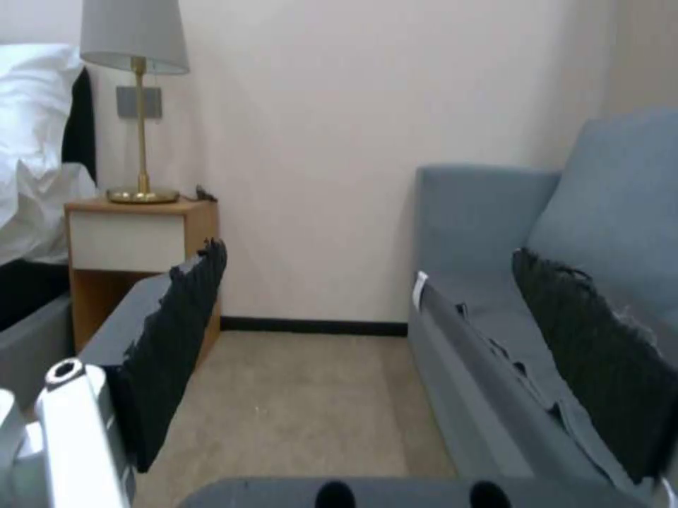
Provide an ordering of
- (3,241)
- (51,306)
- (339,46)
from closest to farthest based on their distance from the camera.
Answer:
(3,241), (51,306), (339,46)

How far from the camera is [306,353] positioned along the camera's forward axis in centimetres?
136.9

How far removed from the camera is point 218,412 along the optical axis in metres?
1.033

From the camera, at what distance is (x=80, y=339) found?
3.836 ft

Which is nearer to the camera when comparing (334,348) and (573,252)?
(573,252)

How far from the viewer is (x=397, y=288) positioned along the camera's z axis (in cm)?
151.8

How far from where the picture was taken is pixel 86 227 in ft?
3.636

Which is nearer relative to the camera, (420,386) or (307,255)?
(420,386)

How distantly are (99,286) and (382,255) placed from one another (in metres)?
1.093

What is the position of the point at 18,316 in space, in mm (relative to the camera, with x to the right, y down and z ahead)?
(-943, 136, 999)

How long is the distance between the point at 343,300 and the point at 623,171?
3.323 ft

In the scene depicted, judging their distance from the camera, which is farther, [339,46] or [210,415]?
[339,46]

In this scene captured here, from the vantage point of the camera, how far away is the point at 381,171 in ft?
4.758

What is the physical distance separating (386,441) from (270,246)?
794 millimetres

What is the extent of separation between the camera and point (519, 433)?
53.9cm

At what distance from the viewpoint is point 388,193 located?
4.800 ft

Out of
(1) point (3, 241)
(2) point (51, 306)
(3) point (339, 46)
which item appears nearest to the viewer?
(1) point (3, 241)

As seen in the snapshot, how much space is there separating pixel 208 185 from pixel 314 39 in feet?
2.060

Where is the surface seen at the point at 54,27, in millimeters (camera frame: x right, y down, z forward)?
(-1121, -670, 1342)

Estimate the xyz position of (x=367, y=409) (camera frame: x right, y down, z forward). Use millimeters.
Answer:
(86, 368, 1084)

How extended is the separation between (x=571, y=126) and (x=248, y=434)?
1520 mm

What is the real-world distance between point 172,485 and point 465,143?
1348 millimetres

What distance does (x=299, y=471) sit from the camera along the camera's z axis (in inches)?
33.73
